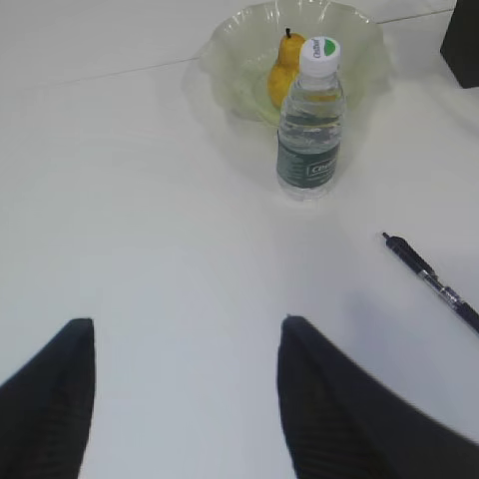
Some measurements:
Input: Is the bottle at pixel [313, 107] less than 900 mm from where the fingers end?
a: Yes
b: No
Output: a
